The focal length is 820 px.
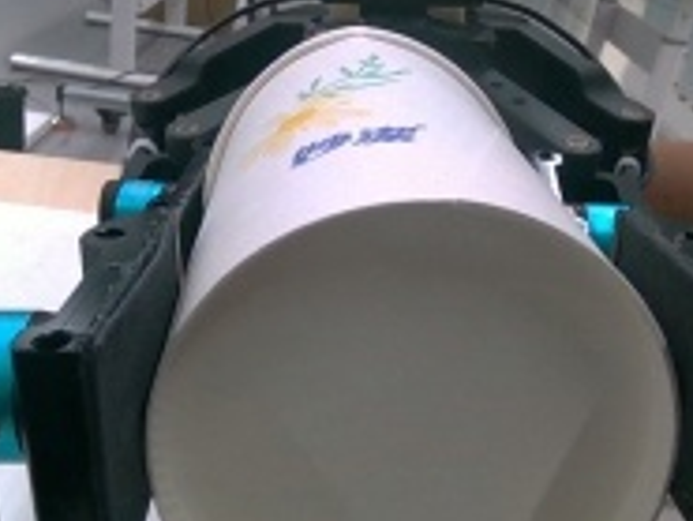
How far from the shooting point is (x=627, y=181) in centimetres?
18.4

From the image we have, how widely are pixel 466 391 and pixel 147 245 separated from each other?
39 mm

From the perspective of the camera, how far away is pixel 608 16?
3394 millimetres

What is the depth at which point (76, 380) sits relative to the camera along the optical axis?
0.230 ft

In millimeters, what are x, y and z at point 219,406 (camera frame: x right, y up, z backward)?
(-13, -14, -79)

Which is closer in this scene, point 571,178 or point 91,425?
point 91,425

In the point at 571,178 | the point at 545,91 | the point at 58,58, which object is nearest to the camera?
the point at 571,178

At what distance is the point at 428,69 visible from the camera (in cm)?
13.5

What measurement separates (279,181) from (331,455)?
29 millimetres

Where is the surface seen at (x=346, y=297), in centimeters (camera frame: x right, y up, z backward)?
(0.0, -0.4, -7.6)

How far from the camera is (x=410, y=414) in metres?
0.08

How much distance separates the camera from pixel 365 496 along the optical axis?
0.08 meters

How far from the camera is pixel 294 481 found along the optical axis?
0.08 m

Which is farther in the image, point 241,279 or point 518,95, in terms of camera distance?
point 518,95

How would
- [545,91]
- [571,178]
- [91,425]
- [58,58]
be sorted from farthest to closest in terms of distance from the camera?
[58,58]
[545,91]
[571,178]
[91,425]

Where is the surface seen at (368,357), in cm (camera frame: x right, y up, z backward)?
(0.2, -0.9, -7.8)

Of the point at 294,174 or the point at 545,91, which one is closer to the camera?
the point at 294,174

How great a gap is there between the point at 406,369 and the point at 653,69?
9.317 ft

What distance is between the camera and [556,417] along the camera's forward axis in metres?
0.08

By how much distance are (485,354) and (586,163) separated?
0.11 meters

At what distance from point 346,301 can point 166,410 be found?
0.069ft

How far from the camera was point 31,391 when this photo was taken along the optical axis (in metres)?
0.07
